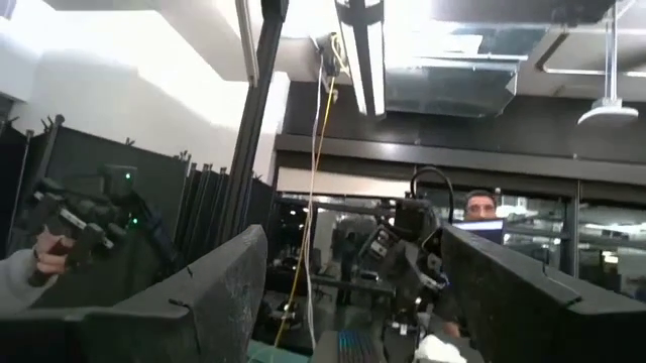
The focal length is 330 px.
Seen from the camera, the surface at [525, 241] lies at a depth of eleven feet.
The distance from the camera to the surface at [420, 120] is eleven feet.
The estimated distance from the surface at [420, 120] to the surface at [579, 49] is five feet.
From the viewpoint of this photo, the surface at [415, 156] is eleven feet away.
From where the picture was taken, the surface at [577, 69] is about ten feet away.
